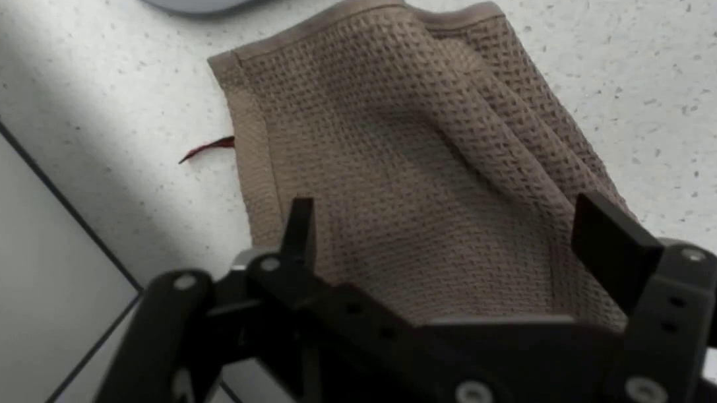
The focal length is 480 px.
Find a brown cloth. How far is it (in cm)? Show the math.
Pixel: (404, 123)
Edges: (237, 155), (599, 160)
Size in pixels = √((599 - 237)² + (160 - 155)²) = 362 px
Actual size ≈ 16.8 cm
Distance from the camera = focal length × actual size / size in pixels = 480 × 16.8 / 362 = 22.3 cm
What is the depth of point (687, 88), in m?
0.21
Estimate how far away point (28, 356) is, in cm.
26.0
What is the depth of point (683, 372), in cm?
7.1
